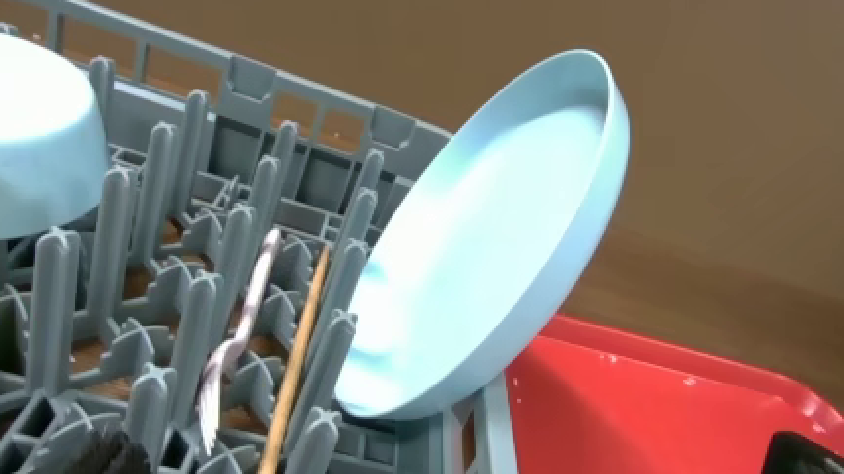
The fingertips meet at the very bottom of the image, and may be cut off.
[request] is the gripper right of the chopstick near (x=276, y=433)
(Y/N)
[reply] Y
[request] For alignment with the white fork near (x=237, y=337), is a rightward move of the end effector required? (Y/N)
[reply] N
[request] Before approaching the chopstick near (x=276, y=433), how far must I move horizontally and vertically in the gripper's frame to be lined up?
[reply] Left: 2.9 inches; down: 4.7 inches
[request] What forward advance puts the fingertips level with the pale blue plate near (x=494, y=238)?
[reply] About 8.1 inches
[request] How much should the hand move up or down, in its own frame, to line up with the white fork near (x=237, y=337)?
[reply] Down: 3.7 inches
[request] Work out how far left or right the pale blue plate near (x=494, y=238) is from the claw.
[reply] Right: 0.8 inches
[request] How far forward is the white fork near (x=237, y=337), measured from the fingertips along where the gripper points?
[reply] About 6.6 inches
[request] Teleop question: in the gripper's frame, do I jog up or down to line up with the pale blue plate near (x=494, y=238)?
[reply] Down
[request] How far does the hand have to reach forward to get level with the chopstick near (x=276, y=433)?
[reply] About 5.2 inches
